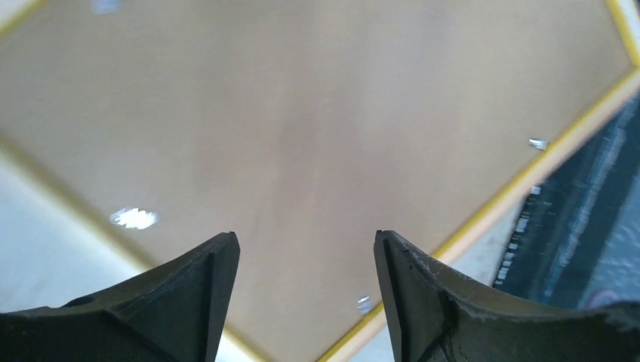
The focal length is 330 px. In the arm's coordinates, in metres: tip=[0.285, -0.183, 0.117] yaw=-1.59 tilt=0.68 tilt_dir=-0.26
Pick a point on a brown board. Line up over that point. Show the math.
Brown board: at (299, 124)
Going straight down, the gripper lands at: (288, 196)
Error right in the picture ≈ 0.008 m
Error up in the picture ≈ 0.052 m
Picture right, in the arm's axes = (cos(yaw), sin(yaw)) = (cos(-1.59), sin(-1.59)) = (-0.019, -1.000)
Picture up, in the arm's axes = (-sin(yaw), cos(yaw)) = (1.000, -0.019)
Move = error right × picture right + error up × picture up = 0.008 × (-0.019, -1.000) + 0.052 × (1.000, -0.019) = (0.052, -0.009) m
Target = tip + move = (0.285, -0.183) + (0.052, -0.009) = (0.337, -0.192) m
Distance to move = √(0.052² + (-0.009)²) = 0.053 m
Lined up to begin with (within 0.02 m)? 0.053 ≥ 0.02, so no
